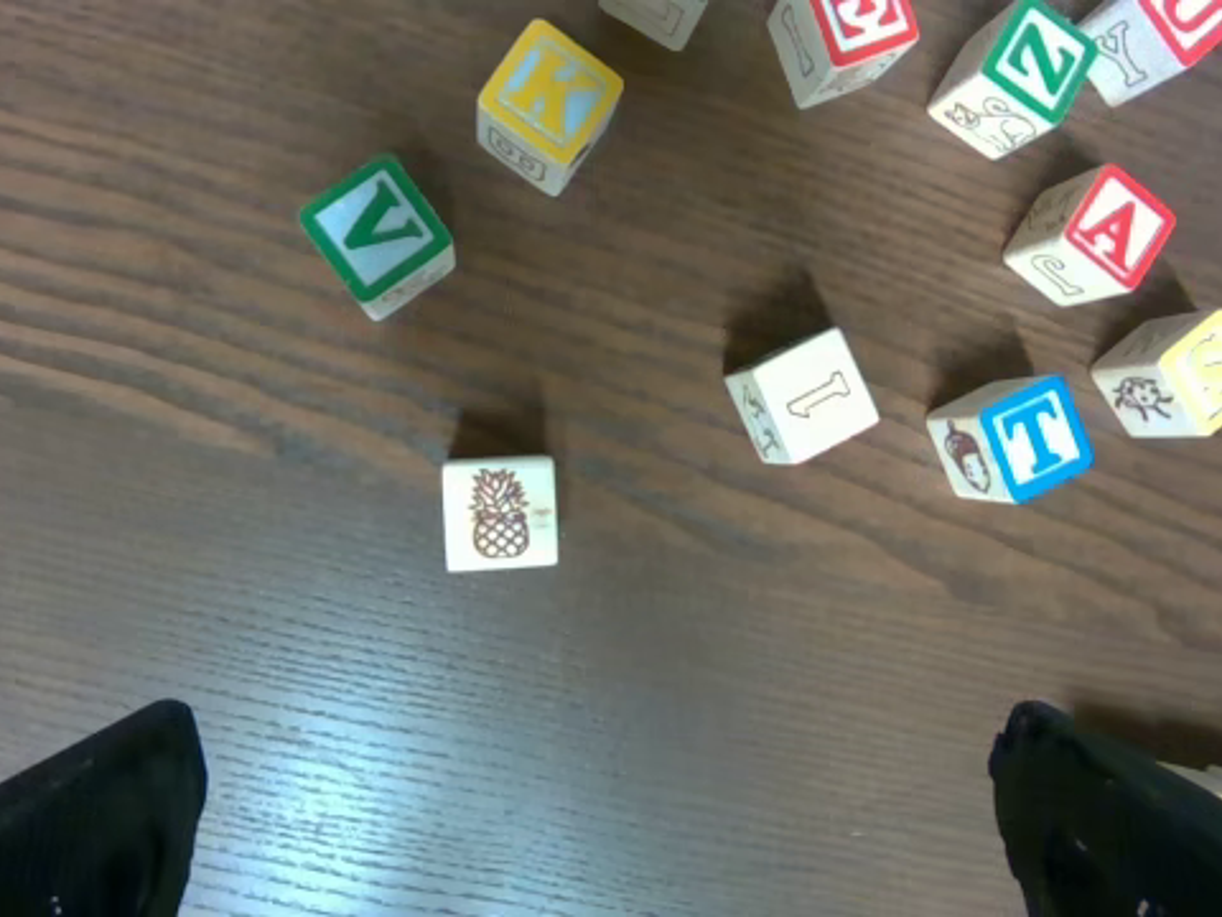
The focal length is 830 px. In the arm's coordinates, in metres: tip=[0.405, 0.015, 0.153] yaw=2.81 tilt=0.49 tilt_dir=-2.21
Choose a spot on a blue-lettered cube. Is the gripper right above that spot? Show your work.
Blue-lettered cube: at (1006, 434)
Going straight down, the gripper lands at: (501, 576)
Gap right in the picture: about 0.147 m
Gap up in the picture: about 0.044 m
Picture right, in the arm's axes = (cos(yaw), sin(yaw)) = (cos(2.81), sin(2.81)) = (-0.946, 0.326)
Picture up, in the arm's axes = (-sin(yaw), cos(yaw)) = (-0.326, -0.946)
Move = gap right * picture right + gap up * picture up = 0.147 * (-0.946, 0.326) + 0.044 * (-0.326, -0.946) = (-0.153, 0.006) m
Target = tip + move = (0.405, 0.015) + (-0.153, 0.006) = (0.252, 0.021) m
Length of the move = sqrt((-0.153)^2 + 0.006^2) = 0.153 m
Lined up (within 0.02 m)? 0.153 >= 0.02, so no
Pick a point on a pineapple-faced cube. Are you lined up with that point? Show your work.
Pineapple-faced cube: at (497, 487)
Going straight down, the gripper lands at: (501, 576)
Gap right in the picture: about -0.003 m
Gap up in the picture: about 0.027 m
Picture right, in the arm's axes = (cos(yaw), sin(yaw)) = (cos(2.81), sin(2.81)) = (-0.946, 0.326)
Picture up, in the arm's axes = (-sin(yaw), cos(yaw)) = (-0.326, -0.946)
Move = gap right * picture right + gap up * picture up = -0.003 * (-0.946, 0.326) + 0.027 * (-0.326, -0.946) = (-0.006, -0.027) m
Target = tip + move = (0.405, 0.015) + (-0.006, -0.027) = (0.399, -0.012) m
Length of the move = sqrt((-0.006)^2 + (-0.027)^2) = 0.028 m
Lined up (within 0.02 m)? 0.028 >= 0.02, so no
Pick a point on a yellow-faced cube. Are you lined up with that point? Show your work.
Yellow-faced cube: at (553, 90)
Going straight down, the gripper lands at: (501, 576)
Gap right in the picture: about 0.011 m
Gap up in the picture: about 0.135 m
Picture right, in the arm's axes = (cos(yaw), sin(yaw)) = (cos(2.81), sin(2.81)) = (-0.946, 0.326)
Picture up, in the arm's axes = (-sin(yaw), cos(yaw)) = (-0.326, -0.946)
Move = gap right * picture right + gap up * picture up = 0.011 * (-0.946, 0.326) + 0.135 * (-0.326, -0.946) = (-0.054, -0.124) m
Target = tip + move = (0.405, 0.015) + (-0.054, -0.124) = (0.351, -0.109) m
Length of the move = sqrt((-0.054)^2 + (-0.124)^2) = 0.135 m
Lined up (within 0.02 m)? 0.135 >= 0.02, so no
